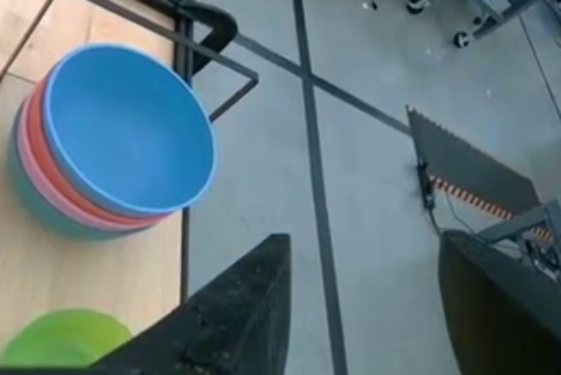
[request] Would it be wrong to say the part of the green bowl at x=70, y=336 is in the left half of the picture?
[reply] No
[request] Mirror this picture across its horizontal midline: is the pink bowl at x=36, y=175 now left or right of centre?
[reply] Left
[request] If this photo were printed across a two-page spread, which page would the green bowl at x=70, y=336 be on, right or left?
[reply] Left
